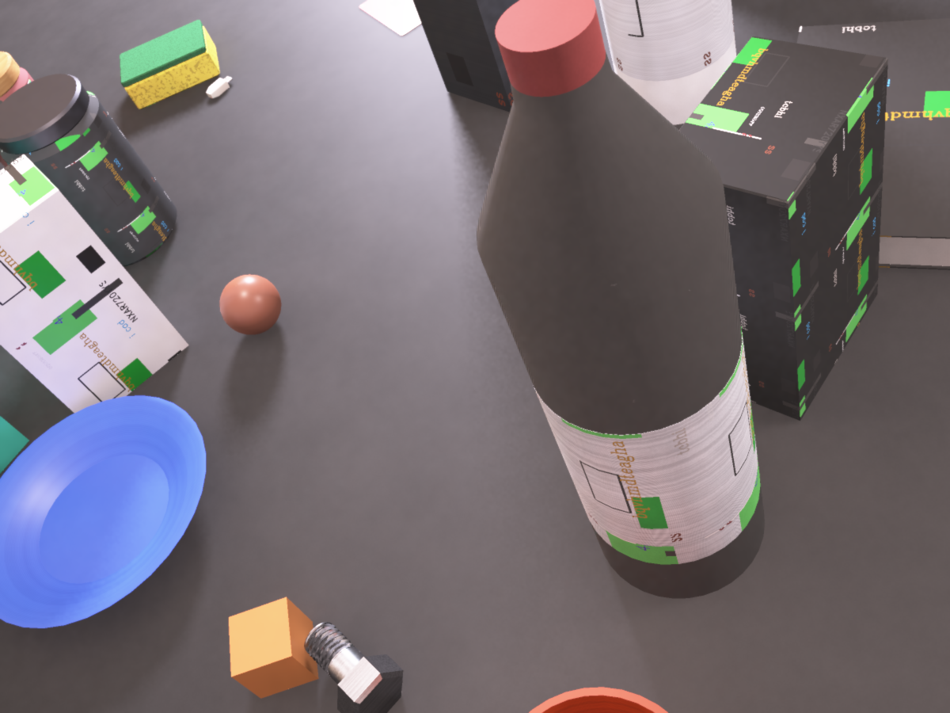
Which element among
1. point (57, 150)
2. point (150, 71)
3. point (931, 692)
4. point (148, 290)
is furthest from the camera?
point (150, 71)

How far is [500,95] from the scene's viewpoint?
2.485ft

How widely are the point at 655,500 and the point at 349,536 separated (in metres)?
0.223

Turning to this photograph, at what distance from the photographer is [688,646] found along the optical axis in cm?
47.1

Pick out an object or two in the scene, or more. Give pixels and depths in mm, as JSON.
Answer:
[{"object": "plug", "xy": [218, 87], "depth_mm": 907}, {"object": "box", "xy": [72, 299], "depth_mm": 632}]

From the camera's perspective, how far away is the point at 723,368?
1.192 ft

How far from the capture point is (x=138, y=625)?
57.3 cm

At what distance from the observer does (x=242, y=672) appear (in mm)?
495

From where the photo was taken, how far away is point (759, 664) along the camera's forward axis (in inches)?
17.97

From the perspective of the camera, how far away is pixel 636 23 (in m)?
0.643

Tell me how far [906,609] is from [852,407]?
0.116 metres

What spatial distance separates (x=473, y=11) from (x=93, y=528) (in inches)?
17.51

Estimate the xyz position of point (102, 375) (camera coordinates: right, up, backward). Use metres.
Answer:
(-0.261, -0.014, -0.675)

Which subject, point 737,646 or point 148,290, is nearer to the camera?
point 737,646

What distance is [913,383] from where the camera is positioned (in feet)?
1.713

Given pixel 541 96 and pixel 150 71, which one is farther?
pixel 150 71

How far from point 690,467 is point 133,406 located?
41.8 cm

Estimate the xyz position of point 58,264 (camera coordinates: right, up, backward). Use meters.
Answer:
(-0.266, 0.059, -0.614)
